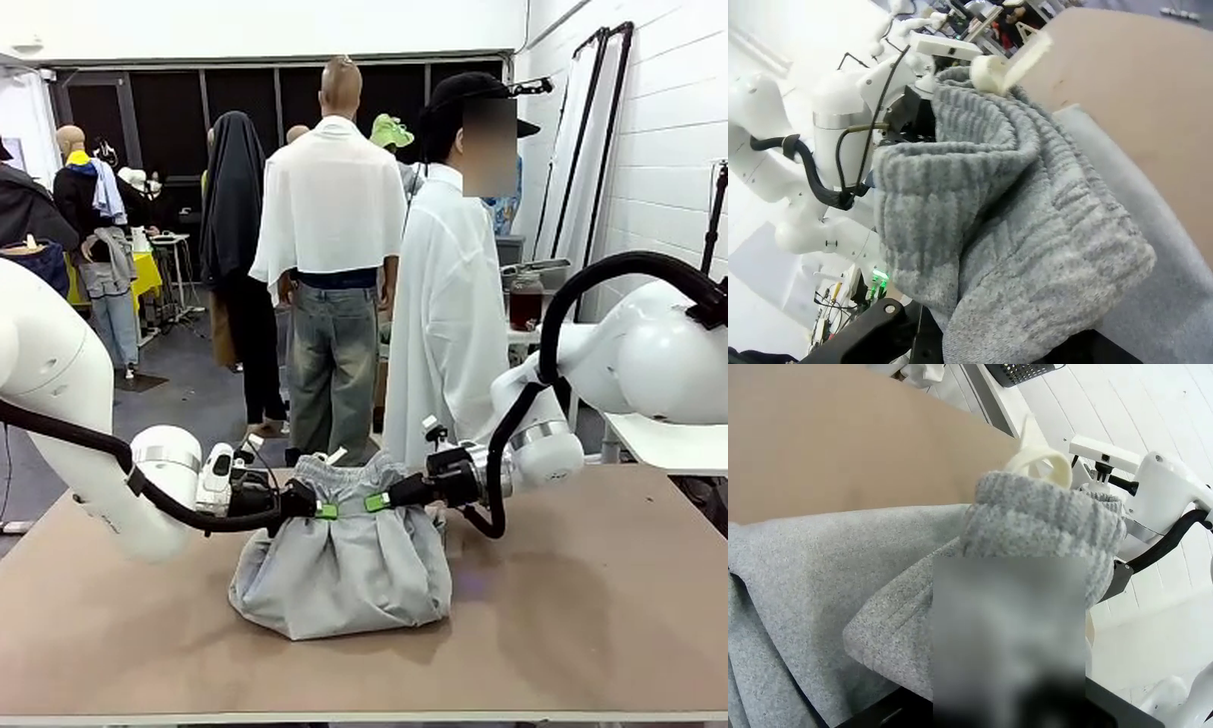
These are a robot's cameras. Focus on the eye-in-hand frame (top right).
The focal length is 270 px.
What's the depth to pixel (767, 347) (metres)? 1.651 m
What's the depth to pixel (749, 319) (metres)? 1.667 m
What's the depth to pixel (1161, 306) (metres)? 0.122 m
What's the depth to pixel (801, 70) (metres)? 3.556 m
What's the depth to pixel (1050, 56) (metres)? 0.444 m
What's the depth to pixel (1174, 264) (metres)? 0.128 m
